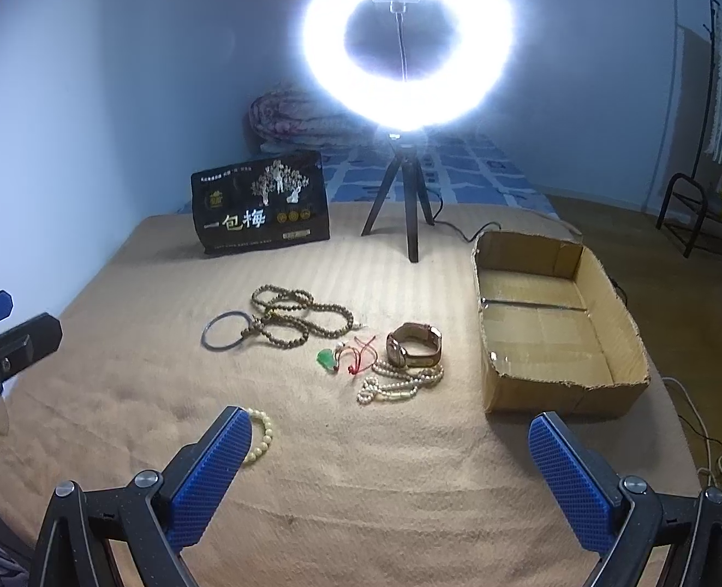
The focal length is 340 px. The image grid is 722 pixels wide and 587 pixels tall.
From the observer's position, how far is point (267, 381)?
13.38 inches

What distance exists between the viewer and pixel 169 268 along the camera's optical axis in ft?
1.804

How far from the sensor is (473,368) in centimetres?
33.5

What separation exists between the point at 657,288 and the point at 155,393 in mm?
1546

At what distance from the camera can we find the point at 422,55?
0.377 m

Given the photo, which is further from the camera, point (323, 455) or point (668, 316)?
point (668, 316)

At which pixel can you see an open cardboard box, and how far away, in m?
[554,397], 0.244 m

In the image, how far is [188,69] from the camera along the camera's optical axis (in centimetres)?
75.8

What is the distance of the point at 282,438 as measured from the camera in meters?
0.286

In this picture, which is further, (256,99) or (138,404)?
(256,99)

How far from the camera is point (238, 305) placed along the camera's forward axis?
45.0 centimetres

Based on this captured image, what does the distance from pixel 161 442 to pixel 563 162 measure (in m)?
2.049

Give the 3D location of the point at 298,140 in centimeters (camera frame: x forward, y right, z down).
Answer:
(119.1, -24.7, -59.3)

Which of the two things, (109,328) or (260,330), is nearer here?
(260,330)

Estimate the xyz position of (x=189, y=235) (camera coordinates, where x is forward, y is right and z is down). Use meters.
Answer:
(0.647, -0.368, -0.126)

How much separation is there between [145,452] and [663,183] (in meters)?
2.548

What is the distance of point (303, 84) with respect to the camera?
1.075 meters

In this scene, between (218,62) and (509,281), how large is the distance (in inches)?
45.76
